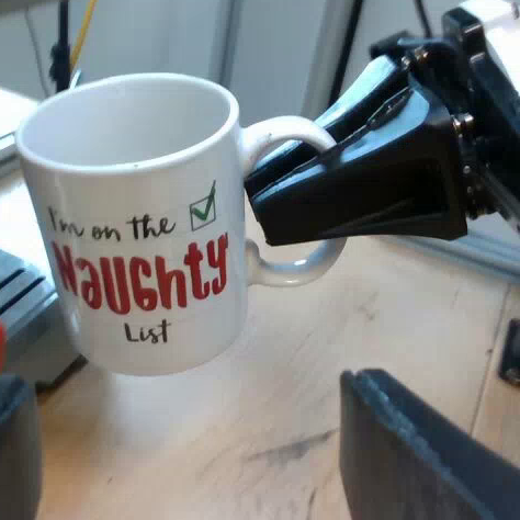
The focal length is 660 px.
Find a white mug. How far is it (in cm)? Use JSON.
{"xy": [174, 242], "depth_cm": 22.9}
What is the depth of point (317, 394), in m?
0.452
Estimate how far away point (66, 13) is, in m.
1.081
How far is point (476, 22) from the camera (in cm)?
21.6
